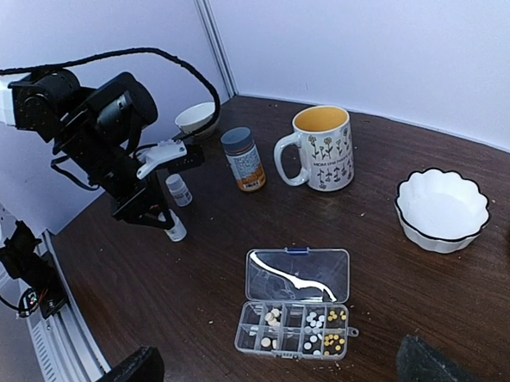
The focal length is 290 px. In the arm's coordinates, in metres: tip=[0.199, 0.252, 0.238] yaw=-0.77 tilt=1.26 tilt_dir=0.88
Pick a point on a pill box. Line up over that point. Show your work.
Pill box: pixel (301, 283)
Where the gripper would land: below the picture
Gap right in the picture: about -0.022 m
Gap up in the picture: about 0.163 m
Picture right, in the arm's axes = (cos(yaw), sin(yaw)) = (cos(-0.77), sin(-0.77)) = (0.718, -0.696)
Picture up, in the arm's axes = (-sin(yaw), cos(yaw)) = (0.696, 0.718)
Move = gap right * picture right + gap up * picture up = -0.022 * (0.718, -0.696) + 0.163 * (0.696, 0.718) = (0.098, 0.132) m
Goal = tip + move = (0.199, 0.252) + (0.098, 0.132) = (0.297, 0.384) m
Distance to move = sqrt(0.098^2 + 0.132^2) = 0.164 m
Already lined up (within 0.02 m)? 0.164 >= 0.02, so no
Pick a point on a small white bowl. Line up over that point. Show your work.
Small white bowl: pixel (440, 206)
Where the gripper would land: below the picture
Gap right in the picture: about 0.198 m
Gap up in the picture: about 0.256 m
Picture right, in the arm's axes = (cos(yaw), sin(yaw)) = (cos(-0.77), sin(-0.77)) = (0.718, -0.696)
Picture up, in the arm's axes = (-sin(yaw), cos(yaw)) = (0.696, 0.718)
Move = gap right * picture right + gap up * picture up = 0.198 * (0.718, -0.696) + 0.256 * (0.696, 0.718) = (0.320, 0.046) m
Goal = tip + move = (0.199, 0.252) + (0.320, 0.046) = (0.519, 0.298) m
Distance to move = sqrt(0.320^2 + 0.046^2) = 0.323 m
Already lined up (within 0.02 m)? 0.323 >= 0.02, so no
